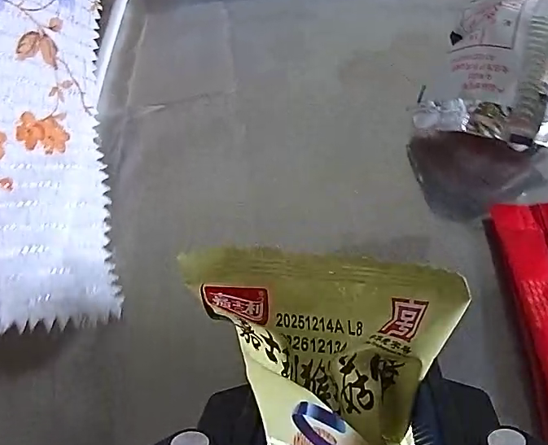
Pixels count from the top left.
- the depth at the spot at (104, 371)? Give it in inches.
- The spot at (104, 371) sits about 6.3 in away.
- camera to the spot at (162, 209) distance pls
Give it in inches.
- I'd say 7.7 in.
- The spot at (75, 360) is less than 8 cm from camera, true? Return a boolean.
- False
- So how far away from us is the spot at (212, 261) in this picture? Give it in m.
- About 0.126 m from the camera.
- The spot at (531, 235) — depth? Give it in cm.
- Close to 16.8 cm.
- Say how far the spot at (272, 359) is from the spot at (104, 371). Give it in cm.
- 8.7 cm
